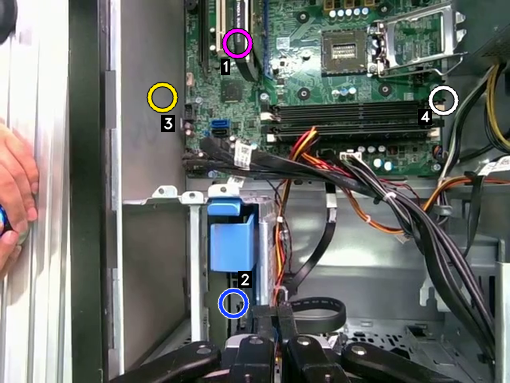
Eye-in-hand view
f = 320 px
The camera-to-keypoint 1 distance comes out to 24.3 cm.
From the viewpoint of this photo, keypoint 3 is 27.7 cm away.
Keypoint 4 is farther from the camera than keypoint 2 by 11.4 cm.
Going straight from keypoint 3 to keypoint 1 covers 8.1 cm.
